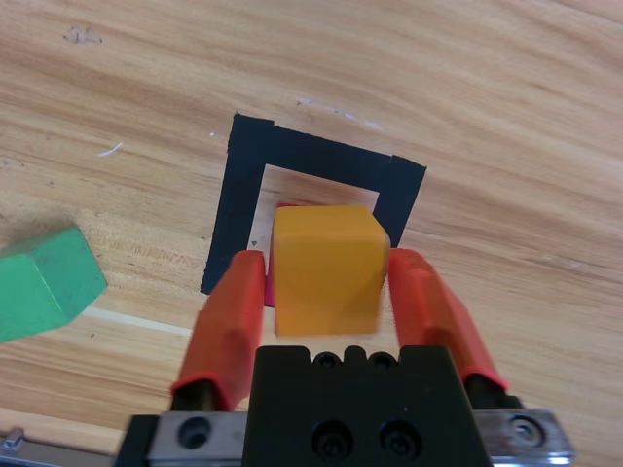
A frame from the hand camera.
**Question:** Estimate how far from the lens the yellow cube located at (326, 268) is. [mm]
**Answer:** 130 millimetres

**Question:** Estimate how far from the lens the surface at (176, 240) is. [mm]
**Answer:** 213 millimetres

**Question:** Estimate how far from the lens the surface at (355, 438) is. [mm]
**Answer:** 66 millimetres

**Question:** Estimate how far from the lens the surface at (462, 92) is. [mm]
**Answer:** 188 millimetres

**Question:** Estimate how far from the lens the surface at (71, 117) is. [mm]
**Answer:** 190 millimetres

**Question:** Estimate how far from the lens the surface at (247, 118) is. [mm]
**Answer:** 192 millimetres

